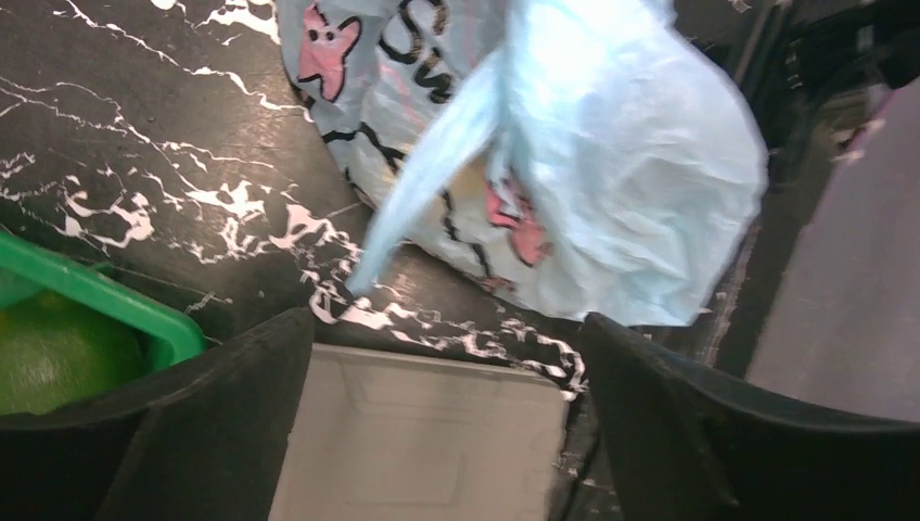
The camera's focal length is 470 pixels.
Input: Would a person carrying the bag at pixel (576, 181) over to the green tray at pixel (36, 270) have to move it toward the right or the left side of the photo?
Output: left
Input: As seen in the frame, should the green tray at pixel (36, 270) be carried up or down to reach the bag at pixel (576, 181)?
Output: up
